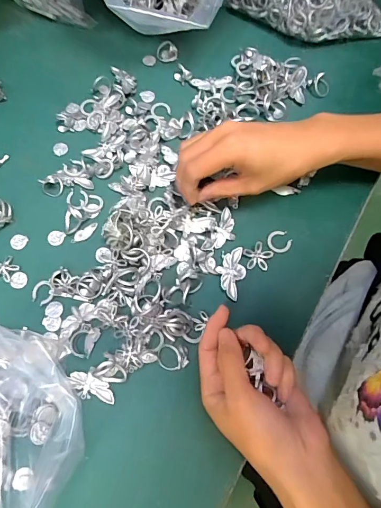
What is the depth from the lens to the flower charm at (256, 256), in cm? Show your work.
Opposite edges: (243, 254), (273, 254)
Real size across the line of sight ≈ 2.8 cm
Size in pixels = 273 - 243 = 30 px
Focal length ≈ 380 px
Distance from the camera = focal length × real size / size in pixels = 380 × 2.8 / 30 = 35.5 cm
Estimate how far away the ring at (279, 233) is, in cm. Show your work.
Opposite edges: (266, 242), (292, 242)
Real size across the line of sight ≈ 2.4 cm
Size in pixels = 292 - 266 = 26 px
Distance from the camera = focal length × real size / size in pixels = 380 × 2.4 / 26 = 35.1 cm
